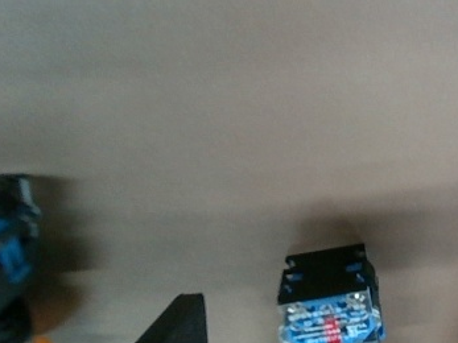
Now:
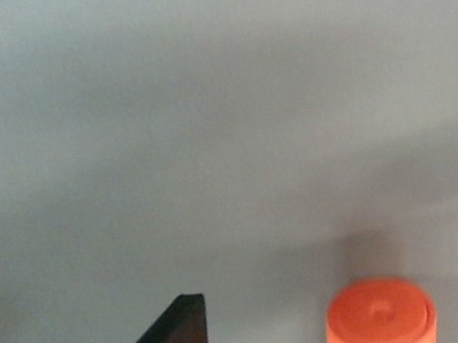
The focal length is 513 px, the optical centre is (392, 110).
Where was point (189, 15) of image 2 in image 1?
out of view
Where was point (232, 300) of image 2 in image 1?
[409, 272]
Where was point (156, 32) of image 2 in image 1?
out of view
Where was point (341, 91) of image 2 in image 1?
out of view
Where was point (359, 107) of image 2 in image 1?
out of view
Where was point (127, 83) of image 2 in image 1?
[398, 17]
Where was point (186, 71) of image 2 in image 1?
out of view
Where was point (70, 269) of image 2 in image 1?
[259, 205]
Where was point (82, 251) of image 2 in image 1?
[279, 188]
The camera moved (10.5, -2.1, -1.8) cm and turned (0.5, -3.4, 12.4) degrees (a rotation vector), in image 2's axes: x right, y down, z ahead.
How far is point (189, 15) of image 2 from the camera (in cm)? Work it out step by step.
Match in image 1: out of view, so can't triangulate
Depth ≈ 18.6 cm
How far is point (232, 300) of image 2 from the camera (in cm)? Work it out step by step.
Match in image 1: (409, 272)
Lens distortion: small
Corrected for the turn = (409, 272) rotated by (-0.5, 3.4, -12.4) degrees = (475, 267)
Parallax in x = 475 − 232 = 243 px
Pixels from centre = 475 − 392 = 83 px
Depth = (focal length × move right − pixels from centre × move ahead) ÷ parallax = (513 × 10.5 − 83 × (-1.8)) ÷ 243 = (5386.5 − (-149.4)) ÷ 243 = 5535.9 ÷ 243 = 22.8 cm
